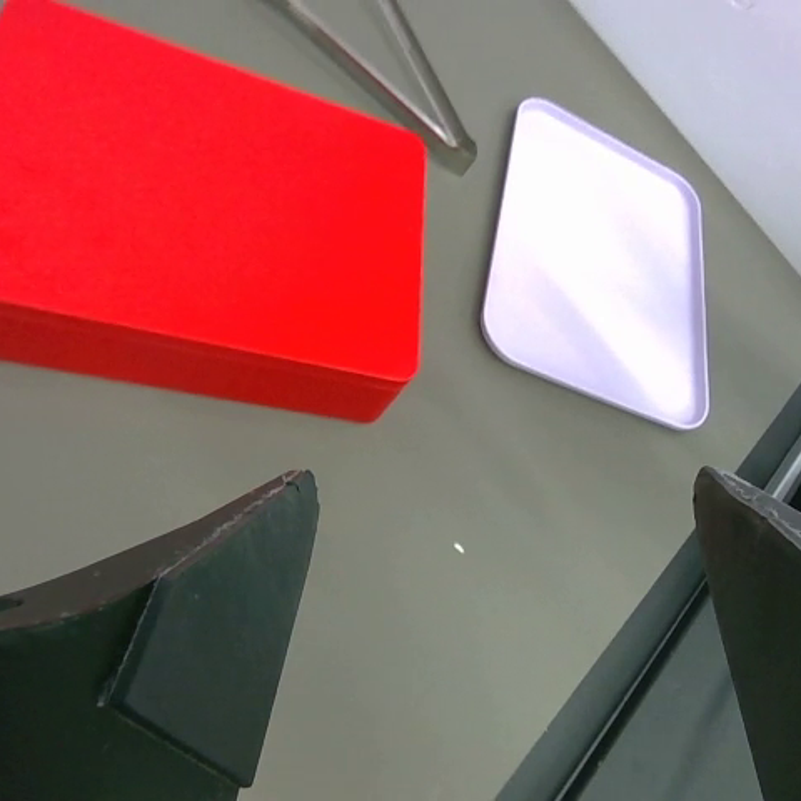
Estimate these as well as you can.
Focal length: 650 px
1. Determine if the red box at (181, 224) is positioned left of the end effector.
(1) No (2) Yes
2
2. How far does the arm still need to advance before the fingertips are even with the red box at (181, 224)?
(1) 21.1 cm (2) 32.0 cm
1
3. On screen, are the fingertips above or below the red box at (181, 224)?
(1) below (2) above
1
